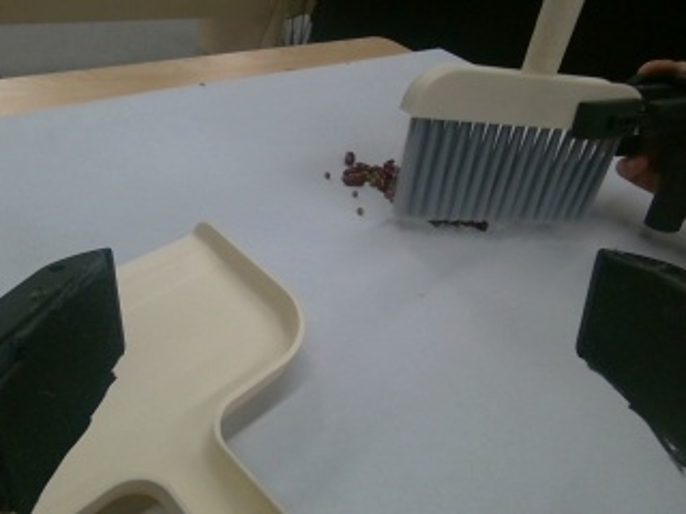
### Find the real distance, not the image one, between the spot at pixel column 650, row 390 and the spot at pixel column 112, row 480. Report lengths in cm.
15.4 cm.

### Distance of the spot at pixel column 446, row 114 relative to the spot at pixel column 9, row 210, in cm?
25.8 cm.

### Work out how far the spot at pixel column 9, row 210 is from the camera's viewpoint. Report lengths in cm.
24.3 cm.

